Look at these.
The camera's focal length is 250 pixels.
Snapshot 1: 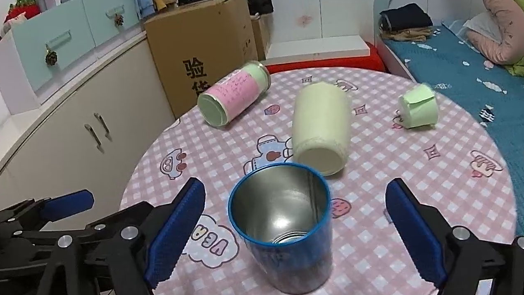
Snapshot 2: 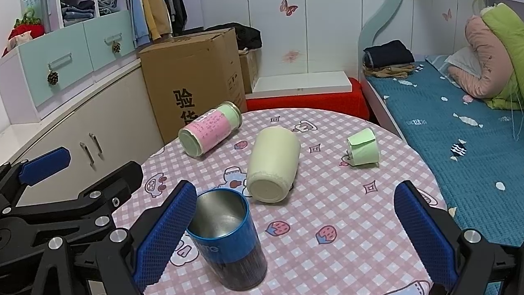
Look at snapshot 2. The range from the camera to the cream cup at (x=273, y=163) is 35.2 centimetres.
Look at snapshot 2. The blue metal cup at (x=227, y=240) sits 19.3 centimetres from the camera.
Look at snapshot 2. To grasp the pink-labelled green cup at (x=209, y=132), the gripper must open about 6.7 centimetres.
